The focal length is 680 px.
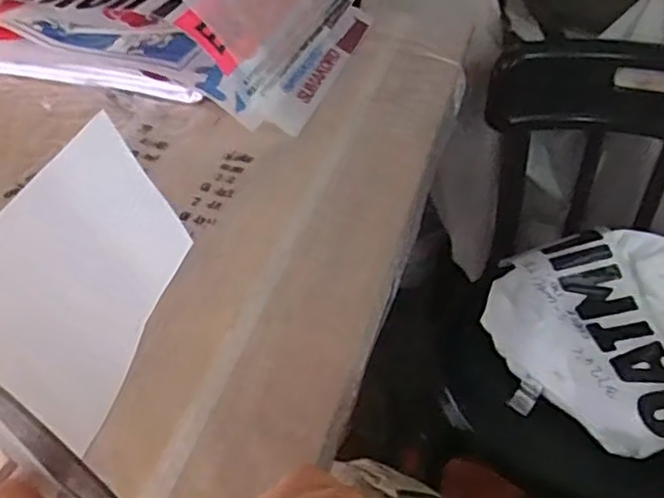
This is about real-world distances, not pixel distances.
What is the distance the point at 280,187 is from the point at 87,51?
0.260 m

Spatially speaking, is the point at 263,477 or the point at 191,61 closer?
the point at 263,477

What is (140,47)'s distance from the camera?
2.122ft

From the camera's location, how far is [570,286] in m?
0.893

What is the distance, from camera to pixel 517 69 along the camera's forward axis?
2.759 feet

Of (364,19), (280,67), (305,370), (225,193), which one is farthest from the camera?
(364,19)

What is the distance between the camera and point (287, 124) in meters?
0.636

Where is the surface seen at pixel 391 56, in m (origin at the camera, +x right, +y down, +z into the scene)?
(0.066, -0.213, 0.752)

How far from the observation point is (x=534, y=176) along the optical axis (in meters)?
0.970

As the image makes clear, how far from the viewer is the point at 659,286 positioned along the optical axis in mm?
909

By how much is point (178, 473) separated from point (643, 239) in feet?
2.514

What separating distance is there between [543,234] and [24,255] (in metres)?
0.964

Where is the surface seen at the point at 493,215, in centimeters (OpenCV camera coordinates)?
(24.1, -5.0, 101.1)

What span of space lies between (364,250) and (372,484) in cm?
27.5

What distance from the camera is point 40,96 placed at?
0.687m

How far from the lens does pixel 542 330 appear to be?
0.857 metres

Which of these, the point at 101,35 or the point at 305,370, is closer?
the point at 305,370

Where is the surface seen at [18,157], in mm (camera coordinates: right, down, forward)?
(-281, -82, 610)

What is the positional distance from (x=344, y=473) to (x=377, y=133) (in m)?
0.351

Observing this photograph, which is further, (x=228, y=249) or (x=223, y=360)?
(x=228, y=249)

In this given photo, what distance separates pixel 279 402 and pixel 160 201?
225mm

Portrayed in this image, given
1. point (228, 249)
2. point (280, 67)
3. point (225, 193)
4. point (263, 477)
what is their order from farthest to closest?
point (280, 67)
point (225, 193)
point (228, 249)
point (263, 477)

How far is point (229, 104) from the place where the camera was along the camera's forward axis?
0.614 m
